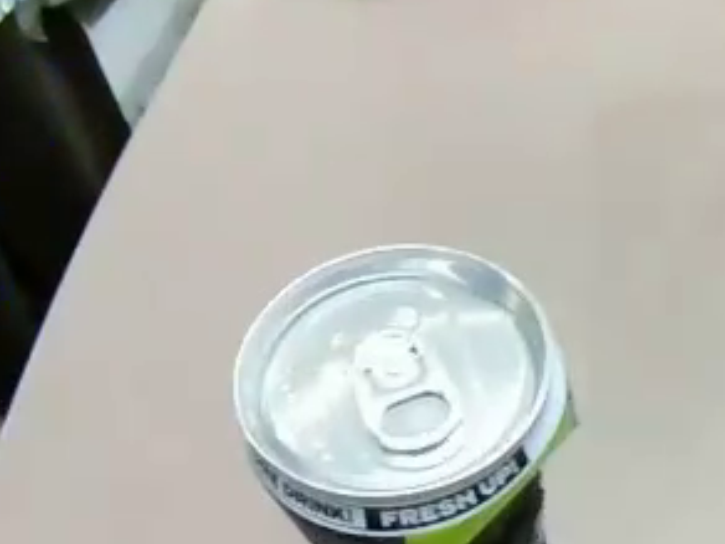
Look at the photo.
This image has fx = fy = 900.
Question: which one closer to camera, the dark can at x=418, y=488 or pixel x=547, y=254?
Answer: The dark can at x=418, y=488 is nearer.

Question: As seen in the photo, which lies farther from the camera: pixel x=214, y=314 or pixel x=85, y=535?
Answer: My answer is pixel x=214, y=314.

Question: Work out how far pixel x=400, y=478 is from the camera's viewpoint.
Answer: I'd say 5.3 inches.

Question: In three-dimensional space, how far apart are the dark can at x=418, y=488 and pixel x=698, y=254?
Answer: Somewhere around 9.0 inches.

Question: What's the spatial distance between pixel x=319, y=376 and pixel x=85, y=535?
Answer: The distance is about 6.9 inches.

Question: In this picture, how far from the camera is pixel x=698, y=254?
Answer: Approximately 12.8 inches.

